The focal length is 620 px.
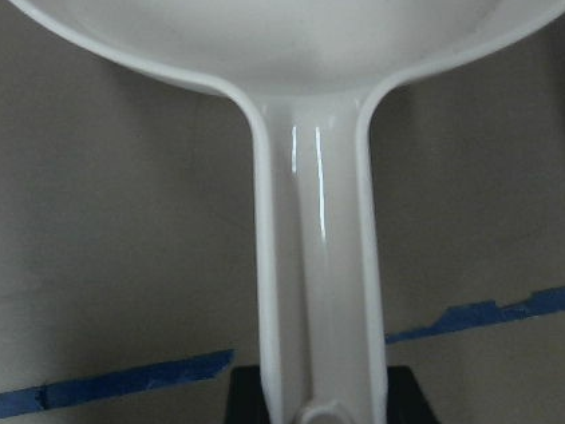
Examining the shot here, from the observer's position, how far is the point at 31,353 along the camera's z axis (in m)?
0.254

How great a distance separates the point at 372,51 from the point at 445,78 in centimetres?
5.3

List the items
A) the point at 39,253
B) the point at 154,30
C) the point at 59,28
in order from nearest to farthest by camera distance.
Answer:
the point at 59,28, the point at 154,30, the point at 39,253

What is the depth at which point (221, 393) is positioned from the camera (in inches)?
10.21

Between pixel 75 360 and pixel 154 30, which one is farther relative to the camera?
pixel 75 360

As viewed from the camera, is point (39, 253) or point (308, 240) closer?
point (308, 240)

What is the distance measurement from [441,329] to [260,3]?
0.151 m

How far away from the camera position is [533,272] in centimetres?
26.5

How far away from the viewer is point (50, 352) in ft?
0.834

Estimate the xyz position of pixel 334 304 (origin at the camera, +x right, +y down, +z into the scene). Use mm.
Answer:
(12, 22, 149)

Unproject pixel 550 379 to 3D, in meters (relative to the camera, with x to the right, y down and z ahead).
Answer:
(0.113, 0.071, 0.268)

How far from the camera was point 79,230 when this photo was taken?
0.828 ft

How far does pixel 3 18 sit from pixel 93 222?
0.296 ft

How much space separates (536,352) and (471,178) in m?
0.079

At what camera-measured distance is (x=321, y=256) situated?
0.496 ft

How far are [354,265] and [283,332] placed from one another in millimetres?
23

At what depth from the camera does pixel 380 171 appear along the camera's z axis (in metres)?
0.258

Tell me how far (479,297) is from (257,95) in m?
0.155

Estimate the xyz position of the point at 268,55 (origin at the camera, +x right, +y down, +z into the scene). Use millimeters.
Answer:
(-5, -56, 219)

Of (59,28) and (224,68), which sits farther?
(224,68)

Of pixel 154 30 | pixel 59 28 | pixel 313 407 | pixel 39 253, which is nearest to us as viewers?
pixel 313 407

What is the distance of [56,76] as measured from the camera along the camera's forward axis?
24.8 cm

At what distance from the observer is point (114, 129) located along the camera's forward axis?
0.822ft
